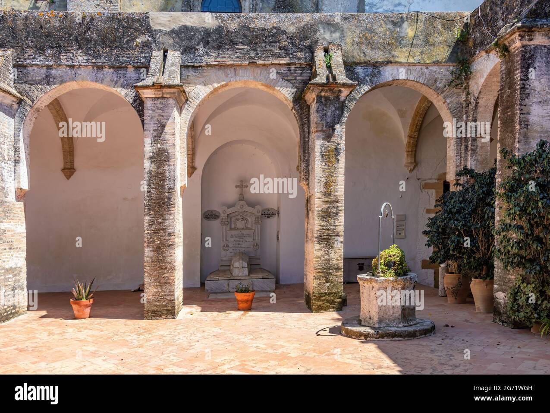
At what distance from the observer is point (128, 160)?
1213cm

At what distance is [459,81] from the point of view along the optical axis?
9099 mm

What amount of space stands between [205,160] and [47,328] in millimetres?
6016

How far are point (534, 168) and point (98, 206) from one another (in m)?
10.3

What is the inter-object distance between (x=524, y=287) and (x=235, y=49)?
263 inches

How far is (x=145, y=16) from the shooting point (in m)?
8.66

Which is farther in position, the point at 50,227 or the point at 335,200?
the point at 50,227

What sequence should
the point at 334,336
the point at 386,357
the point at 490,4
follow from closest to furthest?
the point at 386,357 < the point at 334,336 < the point at 490,4

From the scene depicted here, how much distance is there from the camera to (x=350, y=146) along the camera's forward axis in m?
12.8

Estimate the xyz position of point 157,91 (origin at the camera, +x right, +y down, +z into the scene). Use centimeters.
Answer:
(-218, -213, 813)

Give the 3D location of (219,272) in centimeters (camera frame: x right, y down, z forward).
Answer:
(-154, 183, 1211)

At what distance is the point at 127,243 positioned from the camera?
12.1 meters

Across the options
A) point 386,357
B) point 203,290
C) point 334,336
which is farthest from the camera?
point 203,290

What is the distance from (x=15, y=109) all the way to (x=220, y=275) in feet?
19.9

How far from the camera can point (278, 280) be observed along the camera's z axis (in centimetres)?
1288

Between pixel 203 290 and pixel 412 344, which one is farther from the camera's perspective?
pixel 203 290

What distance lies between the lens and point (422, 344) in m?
6.42

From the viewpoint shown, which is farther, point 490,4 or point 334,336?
point 490,4

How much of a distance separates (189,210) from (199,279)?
78.1 inches

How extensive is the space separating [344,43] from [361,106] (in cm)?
368

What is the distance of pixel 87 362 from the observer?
5905 mm

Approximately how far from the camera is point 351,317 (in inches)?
318

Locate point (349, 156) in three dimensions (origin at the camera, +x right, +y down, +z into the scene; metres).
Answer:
(2.19, -1.47, 12.87)
